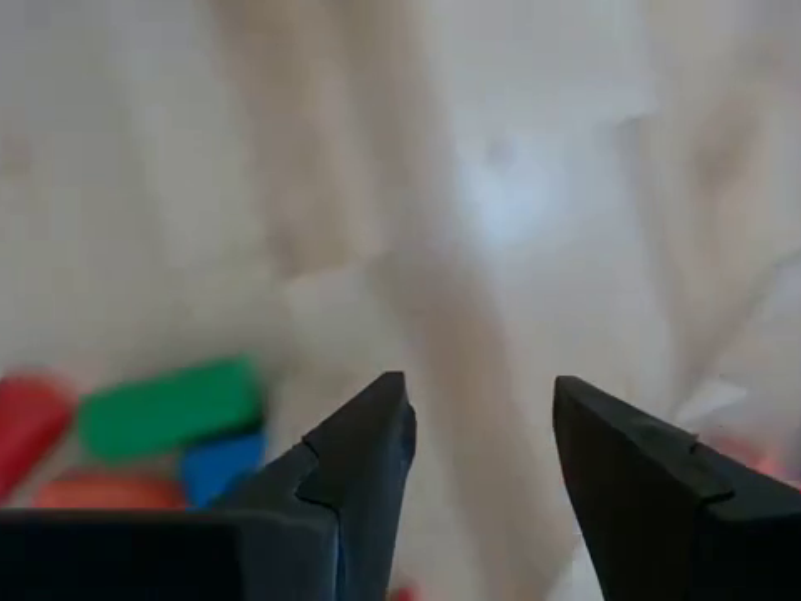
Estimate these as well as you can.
Query: If this shot were displayed unmirrored, unlike a selfie preview, is the green block seen at column 146, row 416 on the right or left of the red cylinder seen at column 12, row 431?
Result: Right
Query: Trimming a strip off just one side edge, which side, right or left, would you crop to cut out the green block seen at column 146, row 416 but keep the red cylinder seen at column 12, row 431?
Result: Right
